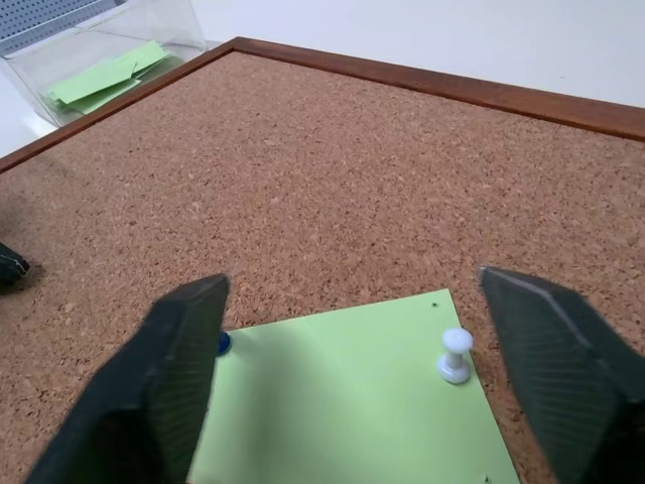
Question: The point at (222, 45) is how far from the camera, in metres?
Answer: 0.310 metres

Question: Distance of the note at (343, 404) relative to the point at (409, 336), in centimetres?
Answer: 2.5 centimetres

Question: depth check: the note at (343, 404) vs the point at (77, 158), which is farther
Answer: the point at (77, 158)

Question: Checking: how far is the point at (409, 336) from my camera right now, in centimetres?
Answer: 10.5 centimetres

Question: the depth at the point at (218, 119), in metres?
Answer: 0.222 metres

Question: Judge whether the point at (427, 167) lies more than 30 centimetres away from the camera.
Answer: nope

